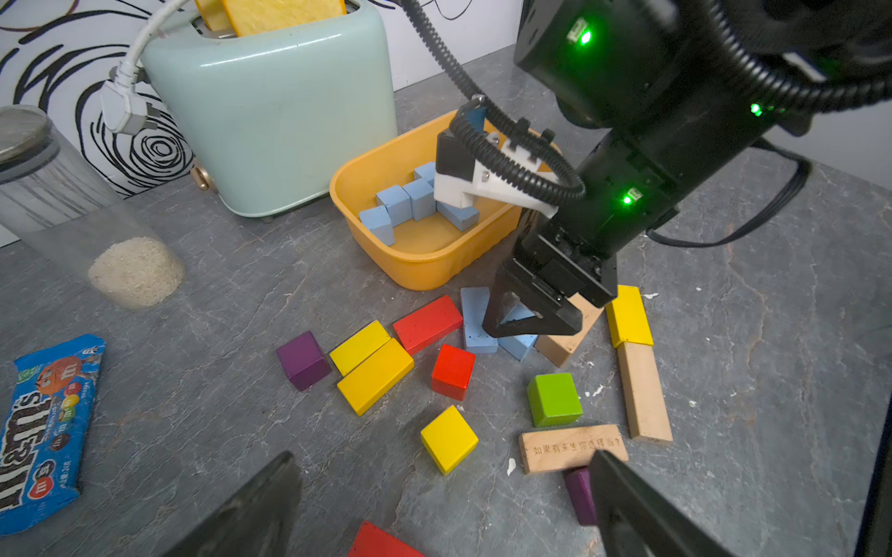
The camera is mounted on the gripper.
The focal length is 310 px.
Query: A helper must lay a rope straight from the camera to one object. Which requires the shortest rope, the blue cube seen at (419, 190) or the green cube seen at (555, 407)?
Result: The green cube
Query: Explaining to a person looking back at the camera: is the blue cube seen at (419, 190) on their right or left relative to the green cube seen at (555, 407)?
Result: Right
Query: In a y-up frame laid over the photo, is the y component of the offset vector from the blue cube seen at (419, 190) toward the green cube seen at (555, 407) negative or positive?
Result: Negative
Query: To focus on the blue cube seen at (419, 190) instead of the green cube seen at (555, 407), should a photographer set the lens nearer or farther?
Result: Farther
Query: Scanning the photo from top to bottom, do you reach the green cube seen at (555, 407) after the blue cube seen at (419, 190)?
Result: Yes
